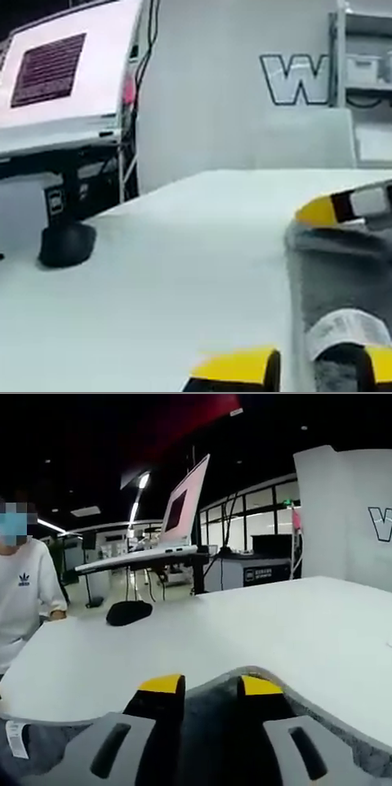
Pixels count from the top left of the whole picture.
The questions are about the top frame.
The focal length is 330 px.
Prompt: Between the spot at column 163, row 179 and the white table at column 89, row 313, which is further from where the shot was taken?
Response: The spot at column 163, row 179.

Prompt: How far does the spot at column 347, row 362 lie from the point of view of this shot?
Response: Approx. 0.13 meters.

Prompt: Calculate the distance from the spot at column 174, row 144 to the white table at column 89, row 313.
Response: Approx. 2.66 meters.

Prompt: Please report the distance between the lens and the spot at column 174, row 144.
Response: Approx. 2.83 meters.

